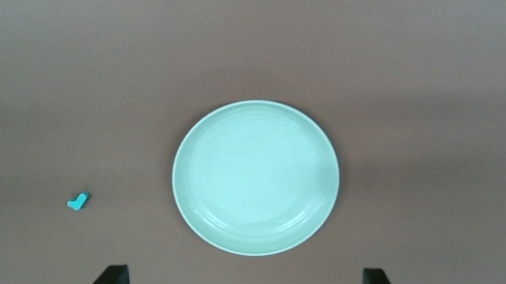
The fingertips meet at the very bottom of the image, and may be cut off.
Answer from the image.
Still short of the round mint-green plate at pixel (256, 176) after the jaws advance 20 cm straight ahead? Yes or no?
Yes.

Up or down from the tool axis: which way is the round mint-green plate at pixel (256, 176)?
Down.

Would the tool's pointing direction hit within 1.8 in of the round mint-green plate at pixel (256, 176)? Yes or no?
Yes.

